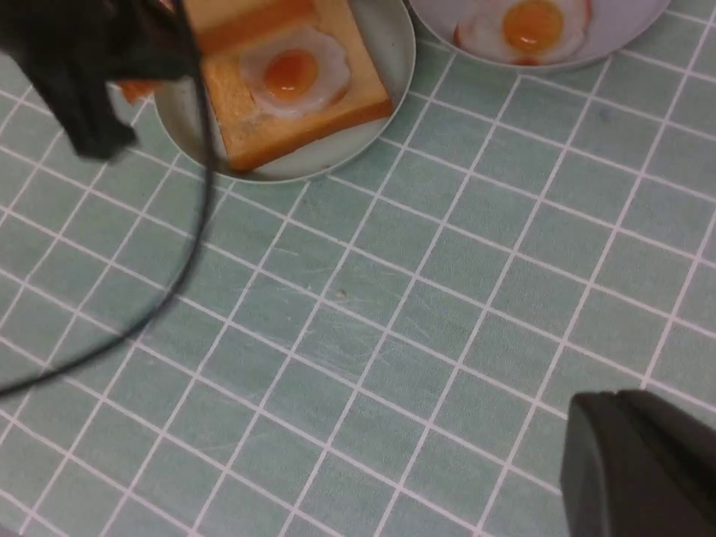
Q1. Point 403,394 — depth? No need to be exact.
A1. 0.41 m

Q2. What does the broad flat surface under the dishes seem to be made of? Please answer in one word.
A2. Tile

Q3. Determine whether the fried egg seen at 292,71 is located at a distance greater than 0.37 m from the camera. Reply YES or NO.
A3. YES

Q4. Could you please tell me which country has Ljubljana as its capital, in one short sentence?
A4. Ljubljana is the capital of Slovenia.

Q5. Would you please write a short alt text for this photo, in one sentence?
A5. Two dishes of fried eggs, one with a slice of bread, sit at the top of a gridded surface, with dark, blurry equipment in the corners.

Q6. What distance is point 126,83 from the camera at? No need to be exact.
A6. 0.34 m

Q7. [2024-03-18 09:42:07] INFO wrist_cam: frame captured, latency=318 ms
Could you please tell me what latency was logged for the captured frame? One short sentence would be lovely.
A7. The logged latency was 318 ms.

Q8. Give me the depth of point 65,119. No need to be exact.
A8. 0.29 m

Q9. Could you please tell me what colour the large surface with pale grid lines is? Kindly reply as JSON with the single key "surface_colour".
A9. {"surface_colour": "green"}

